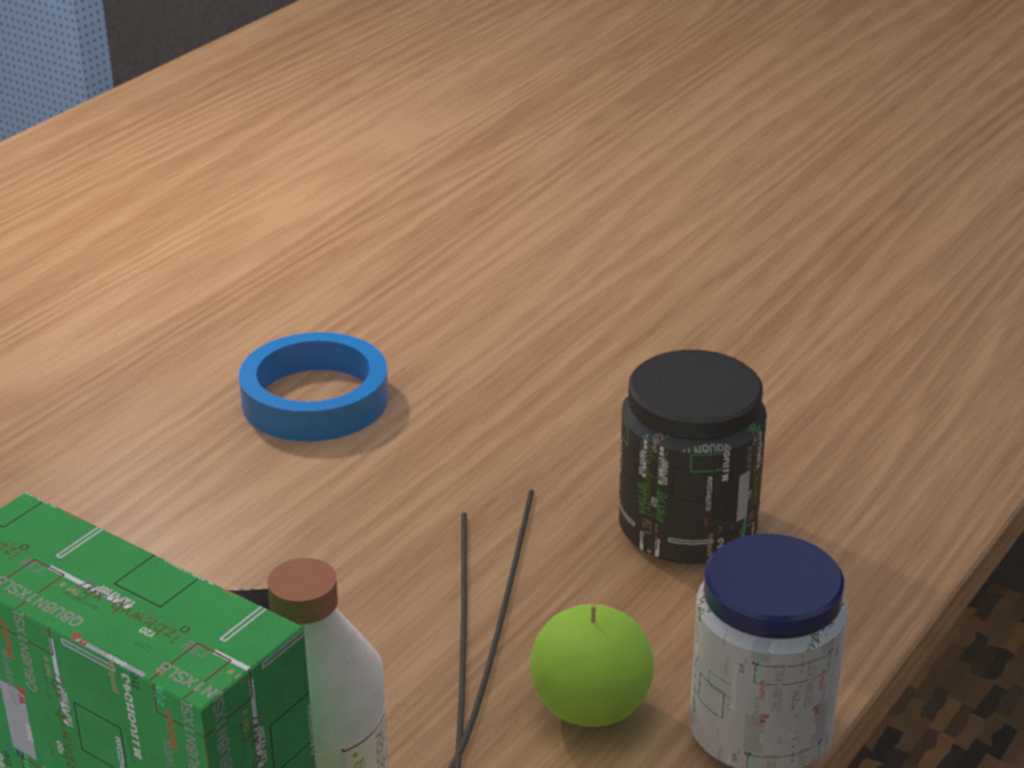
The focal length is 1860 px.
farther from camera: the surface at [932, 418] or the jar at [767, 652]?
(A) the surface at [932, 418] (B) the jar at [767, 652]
(A)
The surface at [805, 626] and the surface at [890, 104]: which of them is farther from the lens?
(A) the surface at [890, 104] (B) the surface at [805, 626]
(A)
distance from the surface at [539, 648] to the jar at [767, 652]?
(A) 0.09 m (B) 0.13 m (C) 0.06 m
(B)
